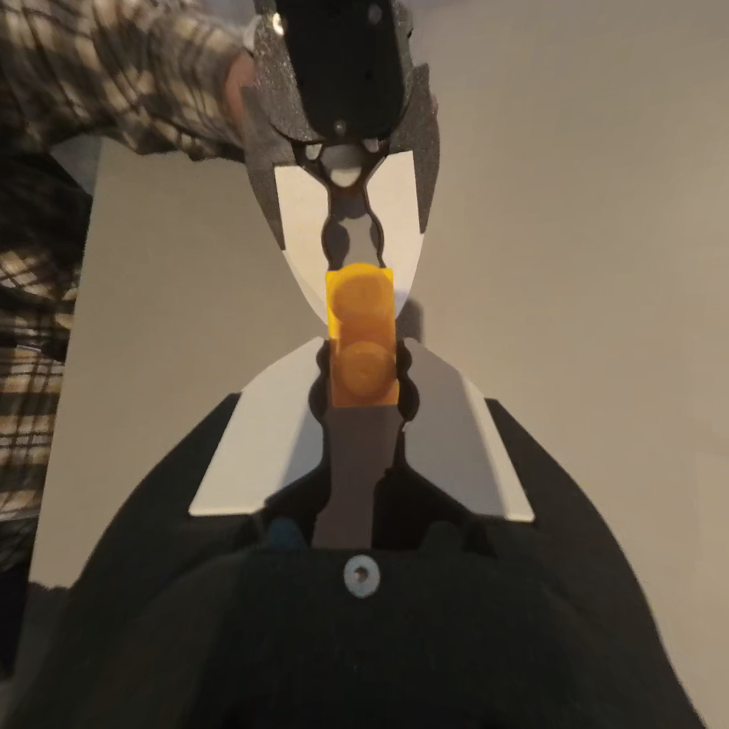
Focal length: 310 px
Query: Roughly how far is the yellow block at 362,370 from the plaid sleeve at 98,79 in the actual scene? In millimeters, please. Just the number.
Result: 340
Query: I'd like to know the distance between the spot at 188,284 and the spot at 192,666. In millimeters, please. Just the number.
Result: 280
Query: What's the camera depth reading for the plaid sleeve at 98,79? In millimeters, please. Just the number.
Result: 247
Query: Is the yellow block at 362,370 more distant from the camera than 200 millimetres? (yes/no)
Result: No
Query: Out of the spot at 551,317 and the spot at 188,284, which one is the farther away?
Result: spot at 188,284
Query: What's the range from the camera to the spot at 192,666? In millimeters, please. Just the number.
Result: 40
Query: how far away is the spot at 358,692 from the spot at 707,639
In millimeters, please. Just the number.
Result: 292
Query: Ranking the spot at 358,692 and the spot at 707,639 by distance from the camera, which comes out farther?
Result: spot at 707,639
